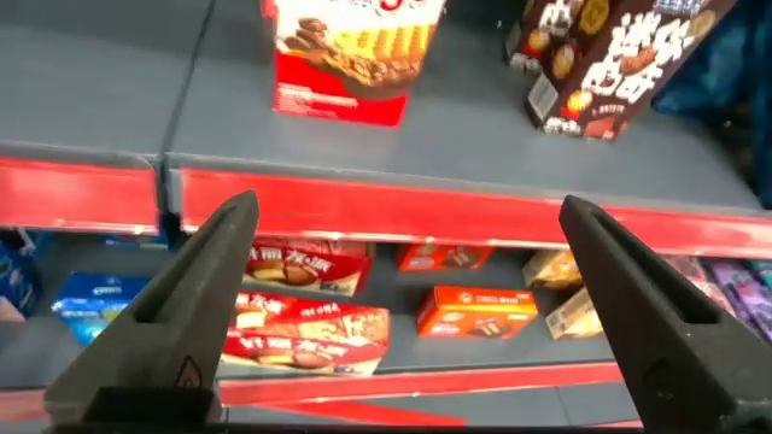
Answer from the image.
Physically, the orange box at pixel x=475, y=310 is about 8 in in length.
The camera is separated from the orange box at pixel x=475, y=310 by 24 in.
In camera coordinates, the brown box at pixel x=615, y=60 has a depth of 13 in.
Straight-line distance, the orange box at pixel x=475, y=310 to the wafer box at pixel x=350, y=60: 18 in.
